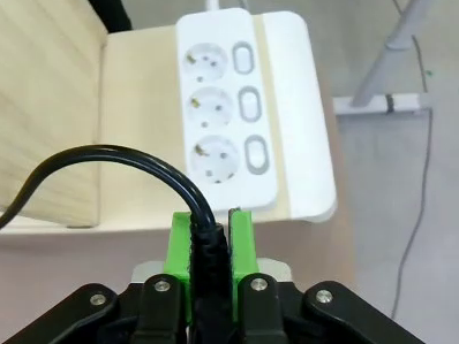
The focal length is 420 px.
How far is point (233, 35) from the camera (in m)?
0.353
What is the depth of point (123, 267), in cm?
39.0
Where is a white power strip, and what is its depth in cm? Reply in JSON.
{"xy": [230, 157], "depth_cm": 31.8}
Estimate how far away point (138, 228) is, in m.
0.350
